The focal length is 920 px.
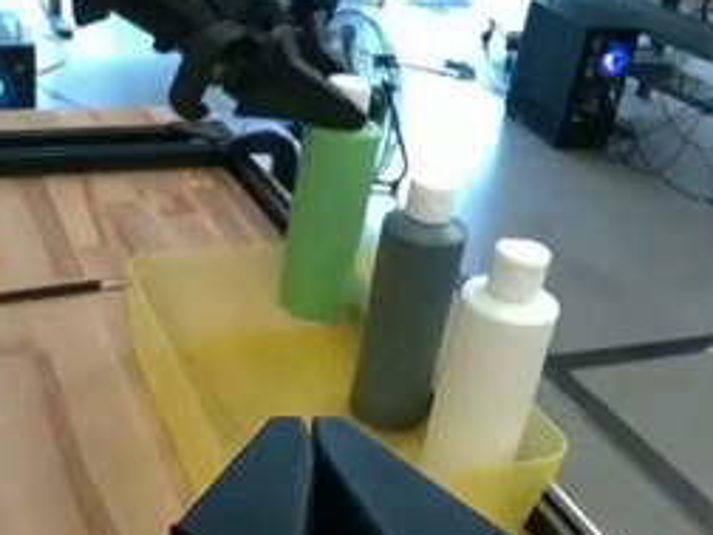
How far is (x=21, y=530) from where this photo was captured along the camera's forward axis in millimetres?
459

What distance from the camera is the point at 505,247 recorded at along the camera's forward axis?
0.466 metres

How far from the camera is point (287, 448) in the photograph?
94 mm

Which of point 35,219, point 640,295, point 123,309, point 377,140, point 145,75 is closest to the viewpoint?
point 377,140

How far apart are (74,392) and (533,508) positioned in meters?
0.287

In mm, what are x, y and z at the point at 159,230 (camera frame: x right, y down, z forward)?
(-172, -32, 791)

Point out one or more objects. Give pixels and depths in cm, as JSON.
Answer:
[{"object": "green paint bottle", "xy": [323, 225], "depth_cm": 60.7}]

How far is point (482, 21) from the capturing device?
203.55 inches

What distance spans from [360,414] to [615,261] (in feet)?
7.947

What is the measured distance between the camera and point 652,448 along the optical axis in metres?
2.070

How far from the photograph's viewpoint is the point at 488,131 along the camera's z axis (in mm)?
3788

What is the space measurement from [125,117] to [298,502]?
3.162 ft

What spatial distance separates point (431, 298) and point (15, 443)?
0.257 meters

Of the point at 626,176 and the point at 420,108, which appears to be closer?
the point at 626,176

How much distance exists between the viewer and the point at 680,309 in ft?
8.802

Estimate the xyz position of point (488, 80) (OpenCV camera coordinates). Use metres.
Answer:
(0.592, -0.861, 4.415)

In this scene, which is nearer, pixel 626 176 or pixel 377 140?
pixel 377 140

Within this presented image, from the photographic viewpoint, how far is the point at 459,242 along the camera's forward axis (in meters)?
0.534
